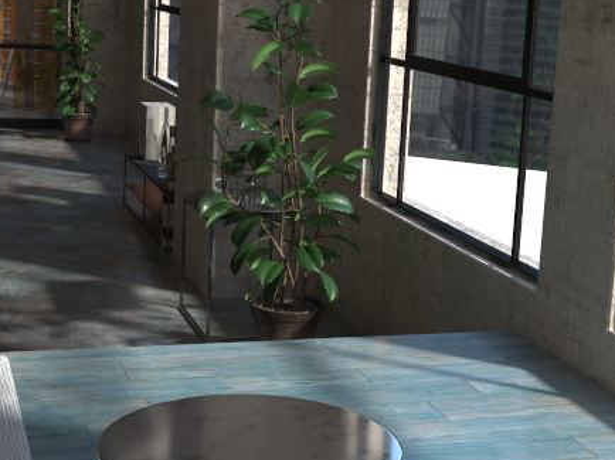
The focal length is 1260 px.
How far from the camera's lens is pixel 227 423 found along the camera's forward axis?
6.39ft

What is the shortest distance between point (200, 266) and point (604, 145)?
10.2ft

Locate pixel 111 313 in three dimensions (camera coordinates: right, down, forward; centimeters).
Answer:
(-92, 39, 597)

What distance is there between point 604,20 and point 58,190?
19.7 ft

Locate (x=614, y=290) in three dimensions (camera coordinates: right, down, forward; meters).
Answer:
(0.91, 0.18, 3.72)

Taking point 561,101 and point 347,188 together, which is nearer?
point 561,101

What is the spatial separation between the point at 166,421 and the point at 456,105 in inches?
126

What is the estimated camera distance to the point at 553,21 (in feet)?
13.7

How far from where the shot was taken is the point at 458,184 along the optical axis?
4.94 m

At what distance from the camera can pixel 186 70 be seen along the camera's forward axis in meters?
6.77

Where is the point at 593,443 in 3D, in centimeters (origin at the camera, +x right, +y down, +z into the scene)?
(75, 56, 328)

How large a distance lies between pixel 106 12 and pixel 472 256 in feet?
26.8

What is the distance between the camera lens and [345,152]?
6033 mm

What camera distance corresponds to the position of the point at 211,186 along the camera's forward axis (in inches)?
245

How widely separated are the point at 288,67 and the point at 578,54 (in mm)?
2529

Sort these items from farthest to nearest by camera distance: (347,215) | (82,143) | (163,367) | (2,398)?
1. (82,143)
2. (347,215)
3. (163,367)
4. (2,398)

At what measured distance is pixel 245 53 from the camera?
613 cm

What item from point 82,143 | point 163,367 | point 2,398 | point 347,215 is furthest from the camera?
point 82,143

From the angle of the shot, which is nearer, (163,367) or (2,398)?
(2,398)

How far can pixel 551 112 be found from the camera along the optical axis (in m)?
4.05

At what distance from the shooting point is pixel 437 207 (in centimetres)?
515

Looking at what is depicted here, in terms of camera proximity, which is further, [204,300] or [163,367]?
[204,300]

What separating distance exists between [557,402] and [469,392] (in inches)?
9.9
